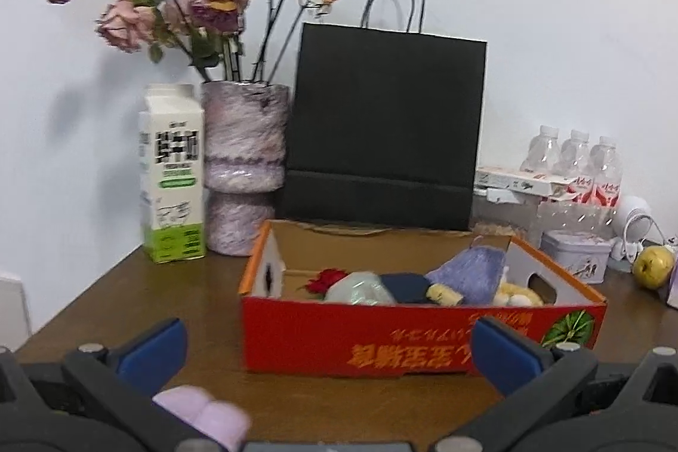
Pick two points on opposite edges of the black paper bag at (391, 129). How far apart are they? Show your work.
True size ≈ 25.5 cm
Opposite edges: (290, 119), (478, 139)
Size in the image = √((478 - 290)² + (139 - 119)²) = 189 px
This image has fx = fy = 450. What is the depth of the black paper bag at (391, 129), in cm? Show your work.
Depth = focal length × true size / size in the image = 450 × 25.5 / 189 = 60.7 cm
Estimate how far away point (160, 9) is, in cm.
56.3
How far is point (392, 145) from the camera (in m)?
0.591
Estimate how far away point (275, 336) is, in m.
0.341
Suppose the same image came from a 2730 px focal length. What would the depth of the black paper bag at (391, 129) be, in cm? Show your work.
Depth = focal length × true size / size in the image = 2730 × 25.5 / 189 = 368.3 cm
